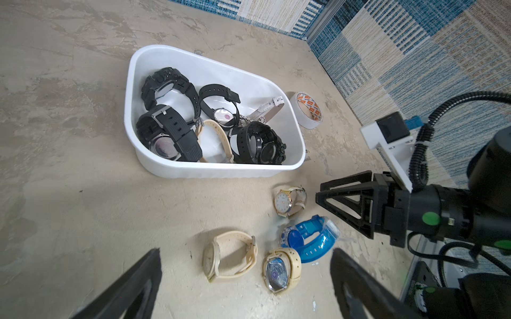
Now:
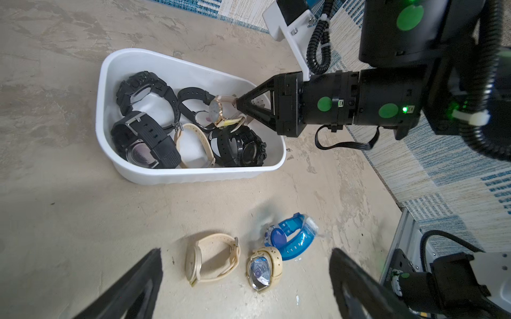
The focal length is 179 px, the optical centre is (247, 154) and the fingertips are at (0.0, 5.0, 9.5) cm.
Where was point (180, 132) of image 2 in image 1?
[201, 128]
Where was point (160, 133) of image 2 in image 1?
[183, 127]
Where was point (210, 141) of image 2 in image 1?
[229, 138]
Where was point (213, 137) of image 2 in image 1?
[233, 133]
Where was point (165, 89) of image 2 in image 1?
[187, 86]
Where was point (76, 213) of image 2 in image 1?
[101, 202]
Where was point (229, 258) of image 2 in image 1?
[246, 257]
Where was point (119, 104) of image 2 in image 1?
[143, 99]
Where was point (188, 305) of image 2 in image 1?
[205, 301]
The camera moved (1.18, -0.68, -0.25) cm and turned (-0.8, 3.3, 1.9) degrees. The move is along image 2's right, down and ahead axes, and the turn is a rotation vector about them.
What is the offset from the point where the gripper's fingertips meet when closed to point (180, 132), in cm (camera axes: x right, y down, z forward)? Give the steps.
Same point in image 1: (201, 128)
Lens distortion: small
Without the rotation = (201, 128) rotated by (0.8, -3.3, -1.9) degrees = (189, 127)
Parallax in x = 189 − 180 = 9 px, too small to triangulate
Depth by eye ≈ 26.0 cm
Right of the camera ≈ -9.6 cm
Down from the camera ≈ -3.0 cm
Offset = (right, down, depth) − fingertips = (-9.6, -3.0, 26.0) − (0.0, 5.0, 9.5) = (-9.6, -8.0, 16.5) cm
Between the fingers? no
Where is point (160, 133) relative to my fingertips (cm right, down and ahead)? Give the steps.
Same point in image 1: (183, 127)
Lens distortion: small
Without the rotation = (183, 127) rotated by (0.8, -3.3, -1.9) degrees = (170, 126)
Parallax in x = 170 − 160 = 10 px
Pixels from centre = 170 − 247 = -77 px
Depth = (focal length × move right − pixels from centre × move ahead) ÷ parallax = (179 × 1.18 − (-77) × (-0.25)) ÷ 10 = (211.22 − 19.25) ÷ 10 = 191.97 ÷ 10 = 19.2 cm
Right of the camera ≈ -9.3 cm
Down from the camera ≈ -2.1 cm
Offset = (right, down, depth) − fingertips = (-9.3, -2.1, 19.2) − (0.0, 5.0, 9.5) = (-9.3, -7.1, 9.7) cm
Between the fingers? no
